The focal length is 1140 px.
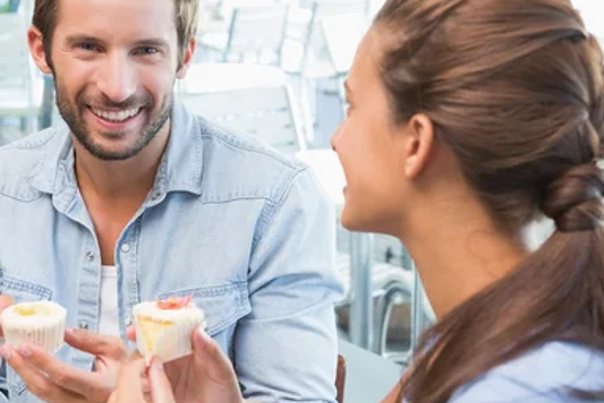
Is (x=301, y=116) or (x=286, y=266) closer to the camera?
(x=286, y=266)

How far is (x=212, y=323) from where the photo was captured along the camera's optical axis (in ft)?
5.57

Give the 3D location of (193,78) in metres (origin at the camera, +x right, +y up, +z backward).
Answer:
(-0.36, 0.41, -3.81)

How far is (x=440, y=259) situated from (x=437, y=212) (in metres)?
0.05

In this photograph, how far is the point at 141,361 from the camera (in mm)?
1247

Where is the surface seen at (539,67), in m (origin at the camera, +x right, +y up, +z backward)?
(0.23, 0.13, -1.08)

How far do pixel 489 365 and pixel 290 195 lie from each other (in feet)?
2.55

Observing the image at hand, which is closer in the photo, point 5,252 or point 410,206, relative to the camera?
point 410,206

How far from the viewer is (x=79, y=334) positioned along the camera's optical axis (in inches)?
54.0

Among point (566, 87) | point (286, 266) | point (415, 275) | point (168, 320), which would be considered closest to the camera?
point (566, 87)

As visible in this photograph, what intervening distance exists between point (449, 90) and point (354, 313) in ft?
8.20

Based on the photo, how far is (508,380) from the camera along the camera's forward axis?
1.01 meters

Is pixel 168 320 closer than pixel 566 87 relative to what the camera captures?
No

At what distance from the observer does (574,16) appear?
1116 mm

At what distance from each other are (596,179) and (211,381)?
52 cm

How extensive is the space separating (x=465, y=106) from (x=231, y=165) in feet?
2.52

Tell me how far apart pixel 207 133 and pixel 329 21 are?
161 cm

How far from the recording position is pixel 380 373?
3473mm

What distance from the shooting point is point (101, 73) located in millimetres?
1722

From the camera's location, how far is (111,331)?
175 centimetres

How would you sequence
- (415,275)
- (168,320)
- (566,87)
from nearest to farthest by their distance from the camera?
(566,87), (168,320), (415,275)

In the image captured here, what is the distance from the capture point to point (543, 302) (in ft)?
3.49

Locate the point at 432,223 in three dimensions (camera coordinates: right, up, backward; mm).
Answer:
(136, -23, -1189)
